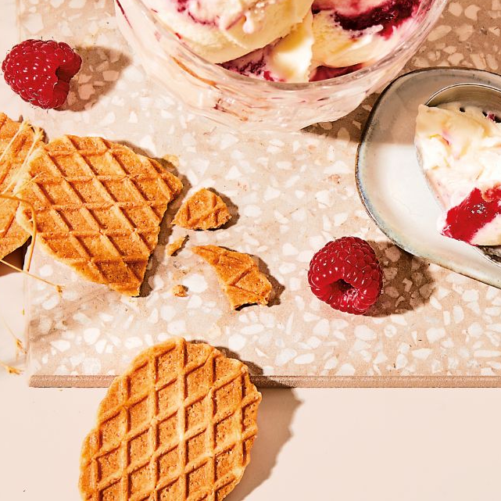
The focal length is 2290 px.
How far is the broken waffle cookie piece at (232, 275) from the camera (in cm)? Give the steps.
Edges: (192, 249), (273, 300)
Real size ≈ 3.0 cm
Size in pixels = sqrt((273 - 192)^2 + (300 - 249)^2) = 96 px
Depth = focal length * real size / size in pixels = 2290 * 3.0 / 96 = 71.6 cm
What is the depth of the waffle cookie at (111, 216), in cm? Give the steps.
Edges: (27, 182), (159, 235)
Real size ≈ 4.5 cm
Size in pixels = sqrt((159 - 27)^2 + (235 - 182)^2) = 142 px
Depth = focal length * real size / size in pixels = 2290 * 4.5 / 142 = 72.6 cm
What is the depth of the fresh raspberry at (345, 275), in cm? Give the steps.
Edges: (345, 236), (345, 312)
Real size ≈ 2.4 cm
Size in pixels = 312 - 236 = 76 px
Depth = focal length * real size / size in pixels = 2290 * 2.4 / 76 = 72.3 cm
